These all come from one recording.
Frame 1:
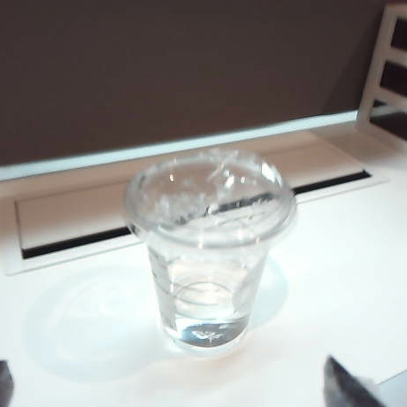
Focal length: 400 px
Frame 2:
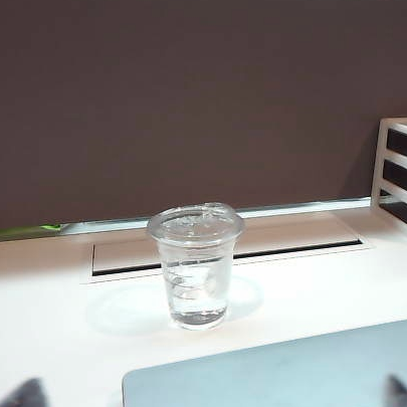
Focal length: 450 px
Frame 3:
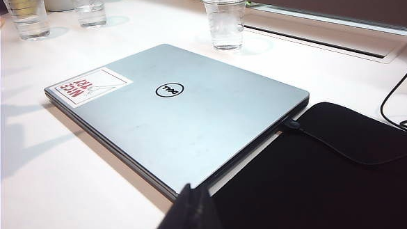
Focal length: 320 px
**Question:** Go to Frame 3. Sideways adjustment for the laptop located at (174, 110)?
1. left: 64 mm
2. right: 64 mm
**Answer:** 1

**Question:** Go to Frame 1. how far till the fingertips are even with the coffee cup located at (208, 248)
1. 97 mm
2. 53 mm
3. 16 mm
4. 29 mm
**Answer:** 1

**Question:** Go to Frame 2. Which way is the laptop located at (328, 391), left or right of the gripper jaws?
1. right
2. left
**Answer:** 1

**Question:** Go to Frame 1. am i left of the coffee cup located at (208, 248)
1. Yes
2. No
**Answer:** 1

